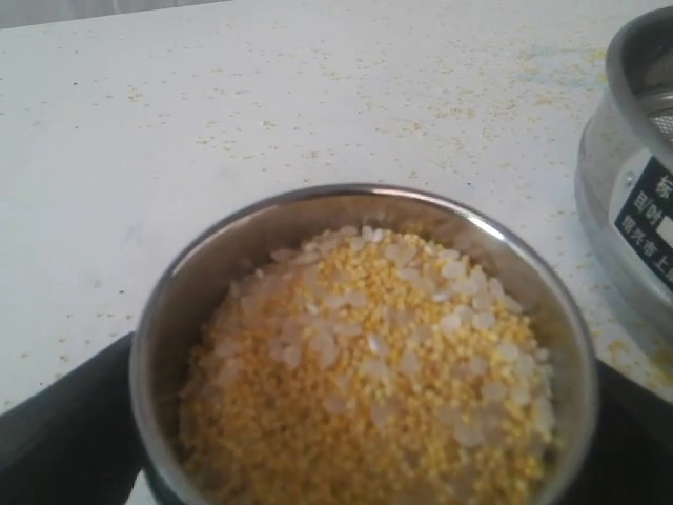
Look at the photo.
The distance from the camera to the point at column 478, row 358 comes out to 8 centimeters.
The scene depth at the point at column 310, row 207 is 10 centimeters.
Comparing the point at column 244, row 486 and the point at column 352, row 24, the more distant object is the point at column 352, row 24.
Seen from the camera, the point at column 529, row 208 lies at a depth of 21 centimeters.
